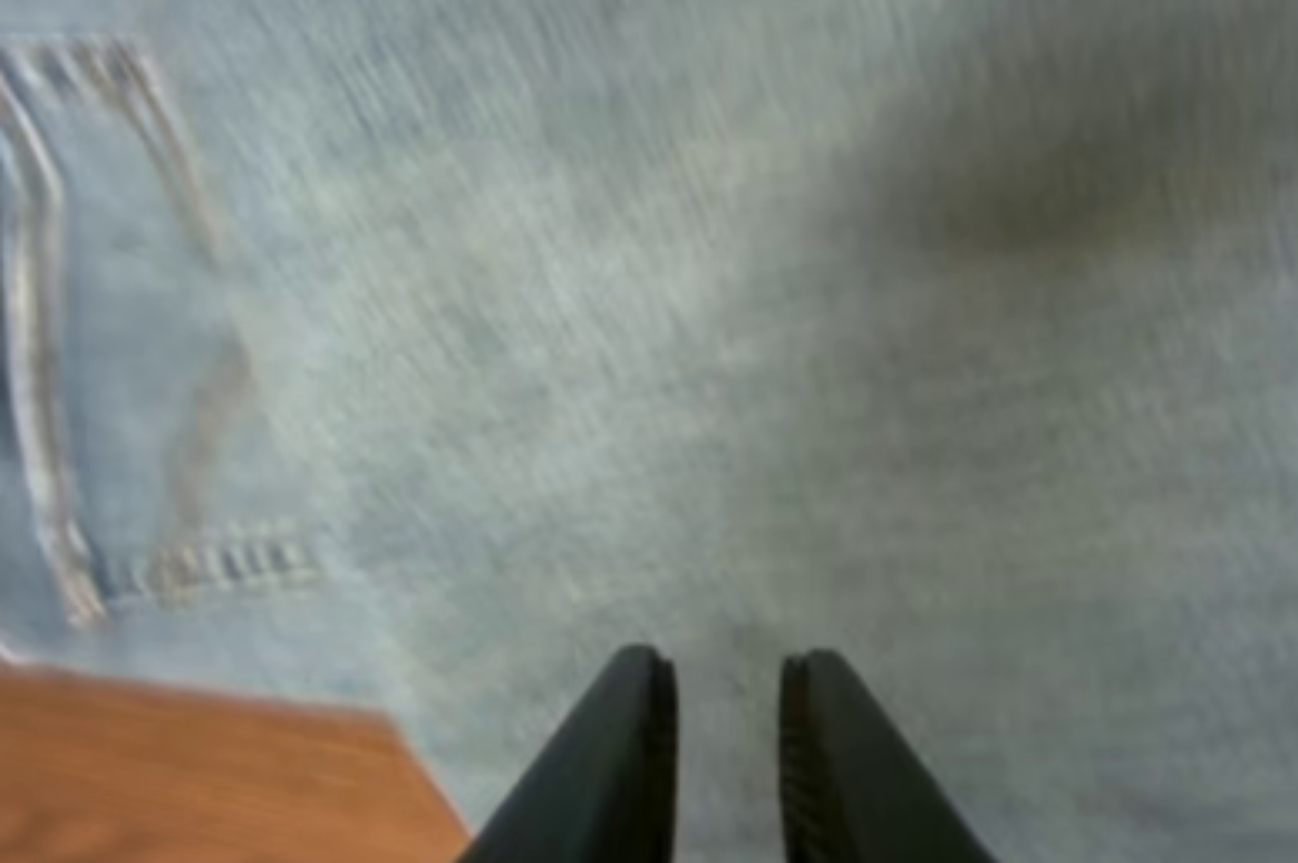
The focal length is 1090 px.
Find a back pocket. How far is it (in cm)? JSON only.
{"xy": [148, 459], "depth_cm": 28.7}
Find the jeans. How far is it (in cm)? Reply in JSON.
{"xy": [520, 185], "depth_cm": 23.9}
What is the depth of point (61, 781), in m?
0.318
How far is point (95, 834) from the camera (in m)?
0.317
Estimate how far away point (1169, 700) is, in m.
0.212
